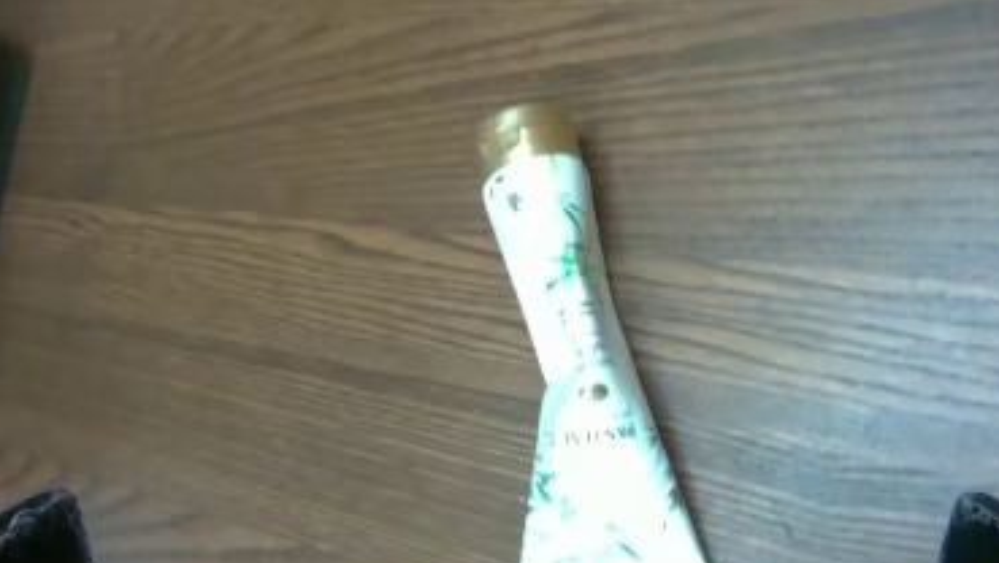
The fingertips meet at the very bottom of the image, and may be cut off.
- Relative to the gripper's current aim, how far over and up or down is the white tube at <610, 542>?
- Right: 3.8 centimeters / down: 18.6 centimeters
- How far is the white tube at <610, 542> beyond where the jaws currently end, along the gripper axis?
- 18.8 centimeters
